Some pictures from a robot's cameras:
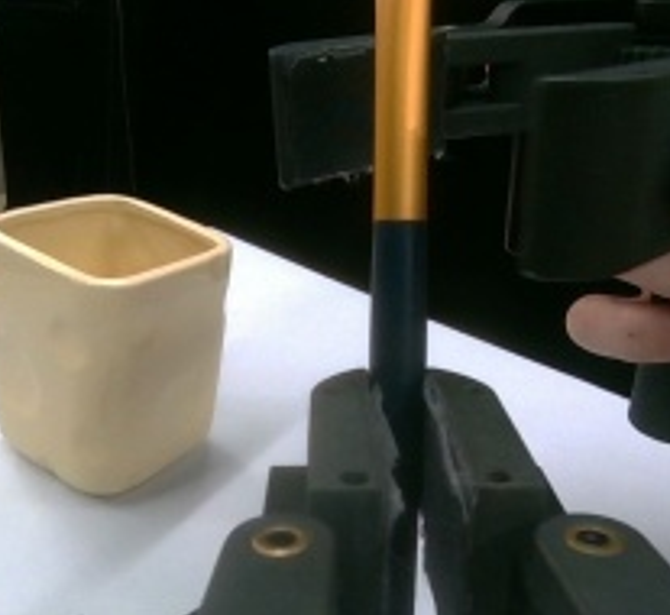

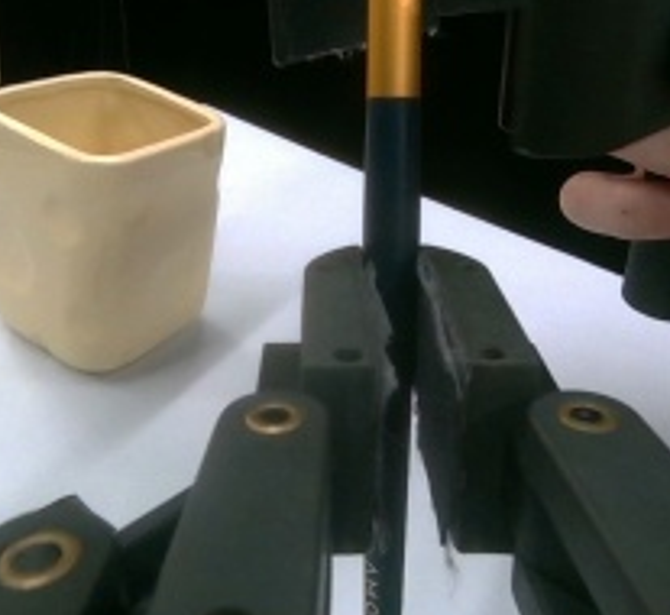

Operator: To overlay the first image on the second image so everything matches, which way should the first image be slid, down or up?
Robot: up
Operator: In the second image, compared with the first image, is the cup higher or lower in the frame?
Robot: higher
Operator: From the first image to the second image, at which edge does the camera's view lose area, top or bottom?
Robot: top
